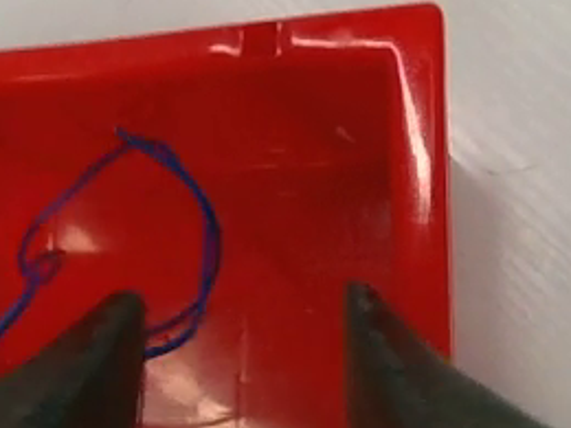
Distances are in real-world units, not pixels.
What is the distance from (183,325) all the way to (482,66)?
0.110 m

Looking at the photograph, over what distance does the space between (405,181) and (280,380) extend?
94 millimetres

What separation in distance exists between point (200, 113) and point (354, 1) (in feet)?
0.238

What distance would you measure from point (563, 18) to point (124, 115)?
0.119 metres

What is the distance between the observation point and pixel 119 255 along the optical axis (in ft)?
0.841

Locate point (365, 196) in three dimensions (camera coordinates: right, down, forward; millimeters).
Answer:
(22, -5, 236)

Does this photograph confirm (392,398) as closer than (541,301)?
Yes

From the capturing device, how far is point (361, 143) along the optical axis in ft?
0.720

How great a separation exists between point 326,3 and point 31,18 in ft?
0.331

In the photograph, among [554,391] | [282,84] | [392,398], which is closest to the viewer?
[392,398]

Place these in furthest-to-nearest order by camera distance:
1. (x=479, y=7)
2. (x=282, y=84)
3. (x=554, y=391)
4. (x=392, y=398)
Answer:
1. (x=479, y=7)
2. (x=554, y=391)
3. (x=282, y=84)
4. (x=392, y=398)

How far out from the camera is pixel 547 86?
0.754 feet

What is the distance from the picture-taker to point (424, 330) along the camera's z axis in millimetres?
156

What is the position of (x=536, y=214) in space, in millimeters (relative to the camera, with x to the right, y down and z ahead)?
(65, 0, 226)

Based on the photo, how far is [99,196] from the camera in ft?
0.853

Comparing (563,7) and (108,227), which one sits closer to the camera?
(563,7)

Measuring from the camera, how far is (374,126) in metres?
0.206

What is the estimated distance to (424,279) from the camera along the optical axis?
6.17 inches

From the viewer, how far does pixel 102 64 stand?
0.185 metres

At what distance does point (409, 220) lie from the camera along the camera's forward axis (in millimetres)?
158

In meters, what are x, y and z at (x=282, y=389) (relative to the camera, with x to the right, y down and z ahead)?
(-0.001, 0.047, 0.236)

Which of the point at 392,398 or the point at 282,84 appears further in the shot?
the point at 282,84

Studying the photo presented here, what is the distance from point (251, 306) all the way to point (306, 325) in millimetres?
17
